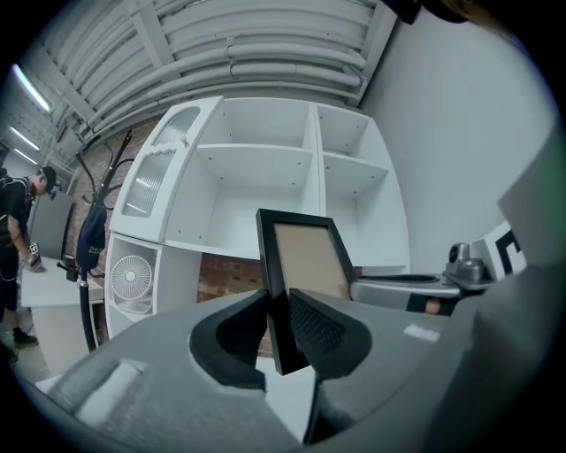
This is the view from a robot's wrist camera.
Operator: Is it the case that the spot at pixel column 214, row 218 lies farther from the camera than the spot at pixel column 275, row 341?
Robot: Yes.
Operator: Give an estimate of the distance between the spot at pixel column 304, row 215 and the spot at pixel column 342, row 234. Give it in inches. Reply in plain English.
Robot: The distance separating the spot at pixel column 304, row 215 and the spot at pixel column 342, row 234 is roughly 18.6 in.
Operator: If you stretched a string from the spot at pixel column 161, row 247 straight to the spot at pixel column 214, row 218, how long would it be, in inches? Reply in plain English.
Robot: The direct distance between the spot at pixel column 161, row 247 and the spot at pixel column 214, row 218 works out to 11.5 in.
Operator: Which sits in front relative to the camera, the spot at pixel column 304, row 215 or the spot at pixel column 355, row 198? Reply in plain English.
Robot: Between the spot at pixel column 304, row 215 and the spot at pixel column 355, row 198, the one that comes first in depth is the spot at pixel column 304, row 215.
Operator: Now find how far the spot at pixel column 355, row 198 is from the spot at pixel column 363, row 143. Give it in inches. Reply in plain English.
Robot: The straight-line distance between the spot at pixel column 363, row 143 and the spot at pixel column 355, row 198 is 10.9 in.
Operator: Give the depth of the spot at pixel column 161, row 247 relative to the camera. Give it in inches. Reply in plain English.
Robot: The camera is separated from the spot at pixel column 161, row 247 by 11.1 in.
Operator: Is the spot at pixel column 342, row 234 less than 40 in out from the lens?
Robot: Yes.
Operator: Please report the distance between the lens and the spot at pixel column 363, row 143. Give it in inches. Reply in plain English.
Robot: The image puts the spot at pixel column 363, row 143 at a depth of 20.8 in.
